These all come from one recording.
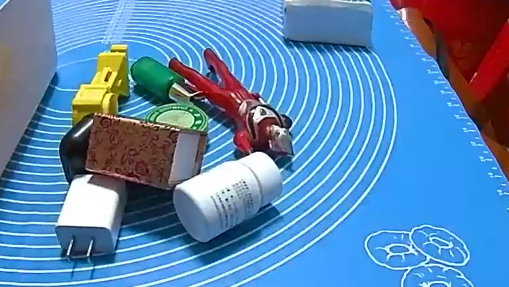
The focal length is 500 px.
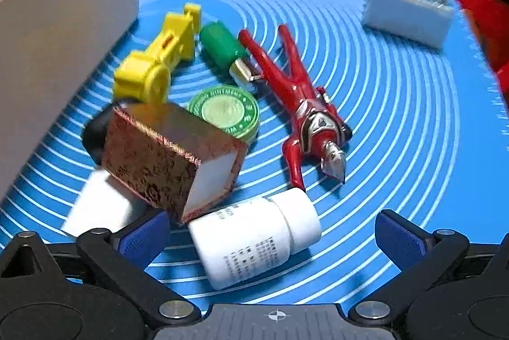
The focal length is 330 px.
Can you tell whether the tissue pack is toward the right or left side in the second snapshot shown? right
